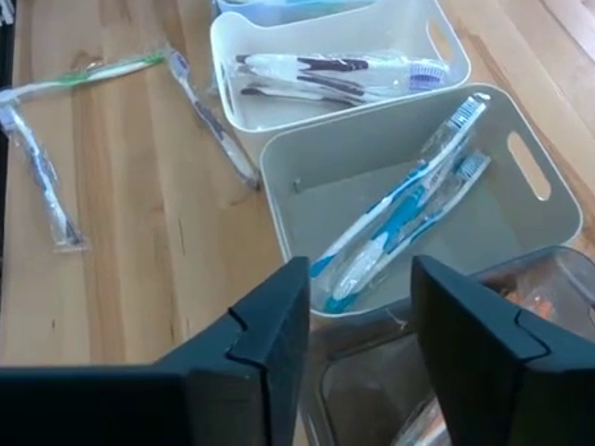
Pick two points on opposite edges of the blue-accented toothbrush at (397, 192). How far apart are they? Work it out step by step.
Actual span ≈ 18.5 cm
Opposite edges: (316, 278), (489, 96)
Span in pixels = sqrt((489 - 316)^2 + (278 - 96)^2) = 251 px
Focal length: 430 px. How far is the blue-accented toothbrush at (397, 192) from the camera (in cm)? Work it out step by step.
Depth = focal length * actual span / span in pixels = 430 * 18.5 / 251 = 31.7 cm
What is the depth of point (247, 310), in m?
0.075
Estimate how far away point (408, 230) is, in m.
0.326
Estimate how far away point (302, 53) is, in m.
0.415
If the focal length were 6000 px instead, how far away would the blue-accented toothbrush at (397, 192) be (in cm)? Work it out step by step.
Depth = focal length * actual span / span in pixels = 6000 * 18.5 / 251 = 442.2 cm
